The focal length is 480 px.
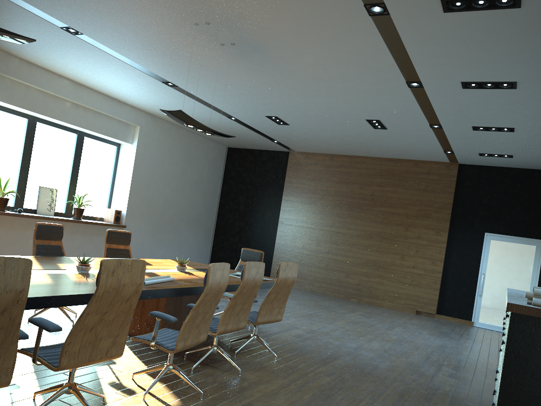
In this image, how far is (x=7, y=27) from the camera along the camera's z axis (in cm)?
689

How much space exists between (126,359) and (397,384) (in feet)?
9.44

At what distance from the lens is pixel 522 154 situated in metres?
9.55

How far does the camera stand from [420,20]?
4.78 meters

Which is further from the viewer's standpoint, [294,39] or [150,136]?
[150,136]

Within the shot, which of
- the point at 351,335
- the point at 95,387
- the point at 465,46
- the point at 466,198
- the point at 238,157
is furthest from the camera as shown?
the point at 238,157

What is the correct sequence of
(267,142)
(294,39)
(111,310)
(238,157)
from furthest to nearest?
(238,157)
(267,142)
(294,39)
(111,310)

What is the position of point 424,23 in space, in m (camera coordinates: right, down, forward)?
(1.52, -1.78, 4.83)

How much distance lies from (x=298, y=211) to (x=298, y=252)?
112cm

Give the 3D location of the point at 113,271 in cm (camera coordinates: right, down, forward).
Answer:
(-99, 44, 302)

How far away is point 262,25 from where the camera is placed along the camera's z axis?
5.48 meters

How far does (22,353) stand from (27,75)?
6.85m

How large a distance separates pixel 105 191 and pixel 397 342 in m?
7.25

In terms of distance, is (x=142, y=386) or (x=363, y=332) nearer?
(x=142, y=386)

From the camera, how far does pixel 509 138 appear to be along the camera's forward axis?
8.52m

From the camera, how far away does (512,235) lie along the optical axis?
10.7 metres

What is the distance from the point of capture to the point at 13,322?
2.46 m

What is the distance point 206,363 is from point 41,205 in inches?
249

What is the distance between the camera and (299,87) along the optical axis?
7527mm

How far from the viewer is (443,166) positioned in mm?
11484

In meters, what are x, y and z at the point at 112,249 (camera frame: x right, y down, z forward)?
(-2.23, 0.65, 6.70)

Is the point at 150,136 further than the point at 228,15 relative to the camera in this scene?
Yes

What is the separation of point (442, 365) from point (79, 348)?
5.08m
